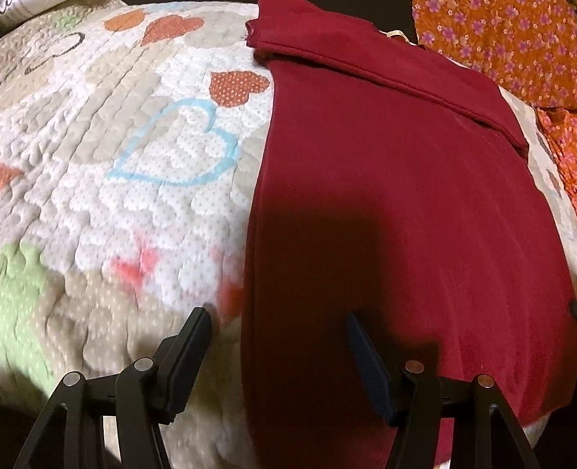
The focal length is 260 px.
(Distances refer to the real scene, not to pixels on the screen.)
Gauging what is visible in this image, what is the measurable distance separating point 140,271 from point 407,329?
0.144m

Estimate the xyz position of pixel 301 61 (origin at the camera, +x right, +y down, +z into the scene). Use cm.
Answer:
(1.4, -16.8, 21.4)

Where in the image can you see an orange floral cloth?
(514, 38)

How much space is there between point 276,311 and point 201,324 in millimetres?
35

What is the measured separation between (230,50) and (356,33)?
142 millimetres

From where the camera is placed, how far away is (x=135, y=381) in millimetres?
59

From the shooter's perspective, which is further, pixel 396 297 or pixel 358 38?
pixel 358 38

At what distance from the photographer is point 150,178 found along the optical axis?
0.501 feet

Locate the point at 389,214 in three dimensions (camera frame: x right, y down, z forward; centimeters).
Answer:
(6.1, -1.2, 15.1)

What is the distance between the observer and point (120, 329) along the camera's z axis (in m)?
0.103

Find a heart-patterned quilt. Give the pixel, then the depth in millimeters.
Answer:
[110, 186], 144 millimeters

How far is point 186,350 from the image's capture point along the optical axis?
80 millimetres

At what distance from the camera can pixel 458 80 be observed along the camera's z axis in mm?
245

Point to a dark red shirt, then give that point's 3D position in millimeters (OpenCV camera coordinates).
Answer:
[387,186], at (65, -32, 161)

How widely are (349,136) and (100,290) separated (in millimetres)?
186

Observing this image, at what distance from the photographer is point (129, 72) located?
203mm

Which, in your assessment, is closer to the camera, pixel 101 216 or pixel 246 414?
pixel 246 414

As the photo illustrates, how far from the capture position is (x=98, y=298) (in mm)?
107

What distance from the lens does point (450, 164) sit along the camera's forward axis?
185 millimetres

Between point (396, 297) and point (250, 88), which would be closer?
point (396, 297)
